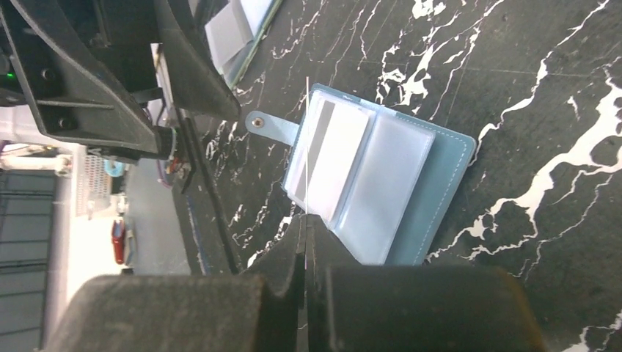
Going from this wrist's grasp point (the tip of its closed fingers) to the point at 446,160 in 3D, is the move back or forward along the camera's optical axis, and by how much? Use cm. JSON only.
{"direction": "forward", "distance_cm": 2.2}

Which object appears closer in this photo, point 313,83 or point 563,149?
point 563,149

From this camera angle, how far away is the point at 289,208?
1.015 ft

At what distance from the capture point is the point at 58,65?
0.188 meters

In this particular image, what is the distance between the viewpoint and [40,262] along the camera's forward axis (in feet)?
6.834

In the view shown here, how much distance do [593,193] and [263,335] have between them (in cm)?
16.0

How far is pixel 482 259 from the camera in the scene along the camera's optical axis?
0.555 feet

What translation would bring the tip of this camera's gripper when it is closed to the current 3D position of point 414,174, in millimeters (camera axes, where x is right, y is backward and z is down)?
(60, -31, -22)

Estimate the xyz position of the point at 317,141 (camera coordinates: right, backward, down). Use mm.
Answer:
(5, -263, -31)

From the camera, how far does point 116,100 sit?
17.7 centimetres

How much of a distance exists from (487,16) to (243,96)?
29.2 cm

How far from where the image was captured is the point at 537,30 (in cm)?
15.6

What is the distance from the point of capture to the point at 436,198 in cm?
17.6

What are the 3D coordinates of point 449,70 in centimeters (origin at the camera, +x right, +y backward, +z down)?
(8.3, -19.1, -6.5)

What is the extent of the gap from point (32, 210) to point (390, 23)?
290.5 cm

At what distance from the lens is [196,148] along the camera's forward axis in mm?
525

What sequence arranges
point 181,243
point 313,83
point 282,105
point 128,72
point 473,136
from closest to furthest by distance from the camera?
1. point 473,136
2. point 128,72
3. point 313,83
4. point 282,105
5. point 181,243

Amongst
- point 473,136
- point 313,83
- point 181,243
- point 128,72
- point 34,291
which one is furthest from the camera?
point 34,291

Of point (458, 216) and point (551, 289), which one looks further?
point (458, 216)

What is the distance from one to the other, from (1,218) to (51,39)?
278.5 cm

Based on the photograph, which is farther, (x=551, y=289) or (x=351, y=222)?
(x=351, y=222)

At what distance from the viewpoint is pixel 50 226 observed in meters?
2.255

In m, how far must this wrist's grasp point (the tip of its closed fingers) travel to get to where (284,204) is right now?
0.169

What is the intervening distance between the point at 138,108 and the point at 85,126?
1.93 inches

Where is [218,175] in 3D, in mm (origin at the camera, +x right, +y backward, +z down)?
(-130, -447, -5)

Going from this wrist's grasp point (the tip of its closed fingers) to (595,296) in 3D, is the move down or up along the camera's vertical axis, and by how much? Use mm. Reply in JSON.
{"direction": "down", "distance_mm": 31}
